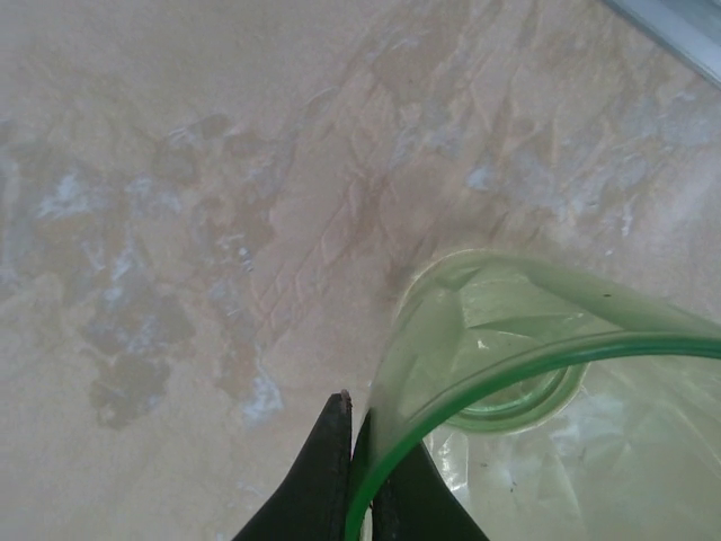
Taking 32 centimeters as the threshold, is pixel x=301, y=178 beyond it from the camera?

no

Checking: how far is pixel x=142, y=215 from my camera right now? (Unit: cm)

15.8 centimeters

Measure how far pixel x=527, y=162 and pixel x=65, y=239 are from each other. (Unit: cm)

16.6 centimeters

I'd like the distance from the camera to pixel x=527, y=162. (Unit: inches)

5.7 inches

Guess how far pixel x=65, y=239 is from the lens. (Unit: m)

0.162 meters

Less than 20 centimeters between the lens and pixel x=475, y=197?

yes

